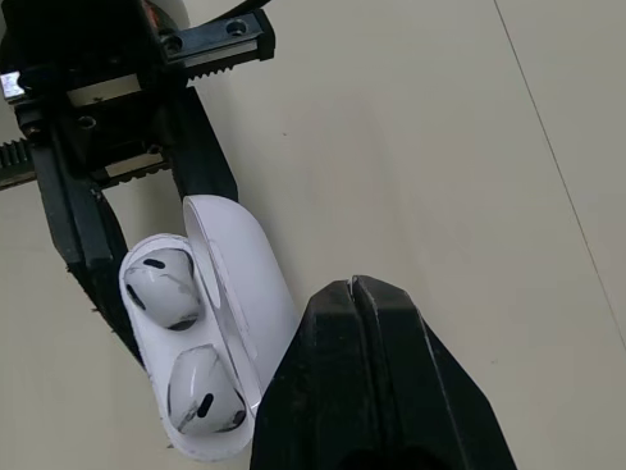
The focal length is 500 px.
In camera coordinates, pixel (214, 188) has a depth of 13.5 centimetres.
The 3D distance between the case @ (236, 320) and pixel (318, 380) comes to 3.6 centimetres.
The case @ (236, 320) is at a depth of 9.7 centimetres.
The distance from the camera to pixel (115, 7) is 13.3 centimetres.
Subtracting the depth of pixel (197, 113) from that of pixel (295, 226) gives 11.7 centimetres.
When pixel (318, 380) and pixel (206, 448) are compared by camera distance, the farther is pixel (206, 448).
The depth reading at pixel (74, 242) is 12.8 centimetres.
